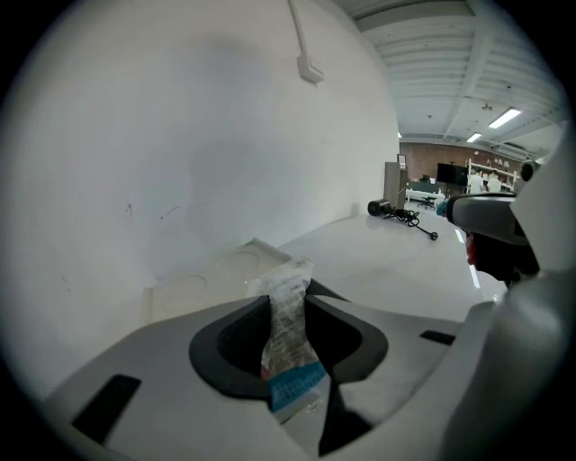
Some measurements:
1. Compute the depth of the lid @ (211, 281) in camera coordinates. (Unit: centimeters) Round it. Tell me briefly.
Somewhere near 20 cm.
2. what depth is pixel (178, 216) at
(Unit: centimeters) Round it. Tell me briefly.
Maybe 23 cm.
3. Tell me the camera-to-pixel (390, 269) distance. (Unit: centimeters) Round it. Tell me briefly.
Its depth is about 26 cm.
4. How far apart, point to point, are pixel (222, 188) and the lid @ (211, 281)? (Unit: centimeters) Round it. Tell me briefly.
The distance is about 19 cm.
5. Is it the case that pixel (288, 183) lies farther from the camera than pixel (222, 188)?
Yes
